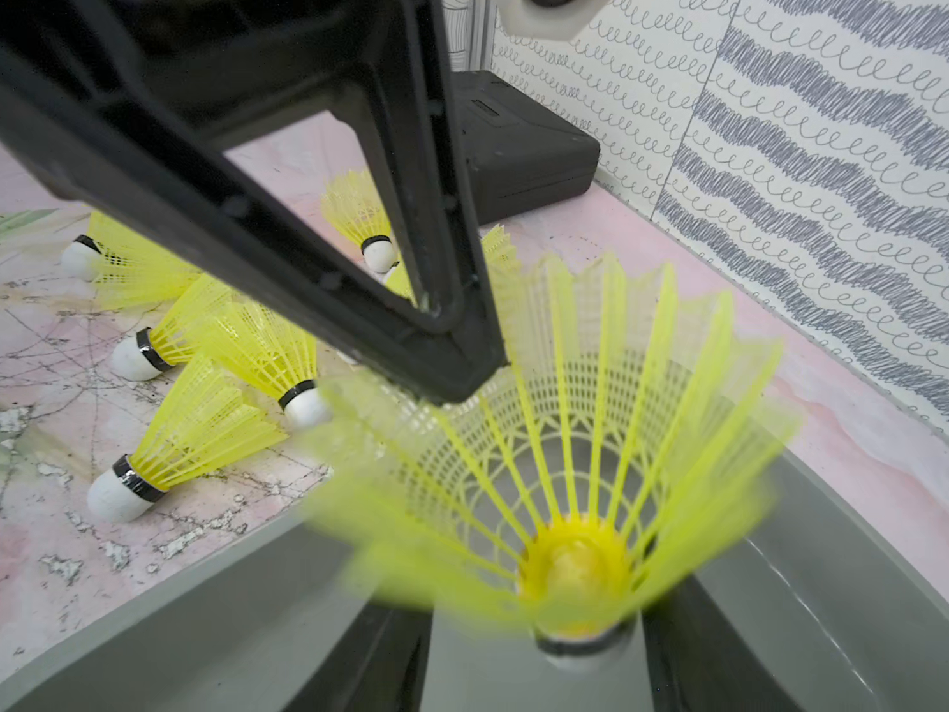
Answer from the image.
**what sideways move puts the gripper in line with the neon yellow shuttlecock located at (161, 346)?
(A) 9 inches right (B) 9 inches left**
B

